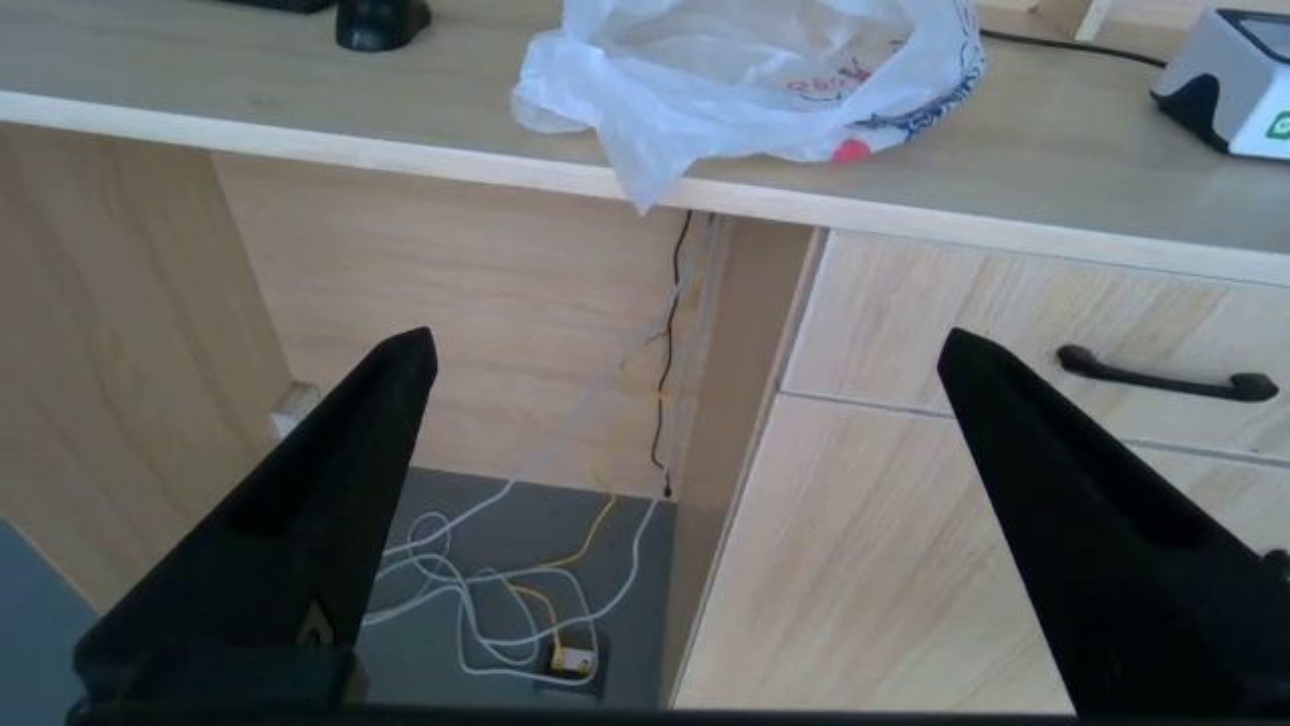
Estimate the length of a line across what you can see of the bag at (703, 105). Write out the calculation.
Actual size: about 27.1 cm
Endpoints: (512, 105), (956, 105)
Apparent size = 956 - 512 = 444 px
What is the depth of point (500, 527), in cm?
127.9
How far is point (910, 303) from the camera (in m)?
0.415
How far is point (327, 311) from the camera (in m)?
1.099
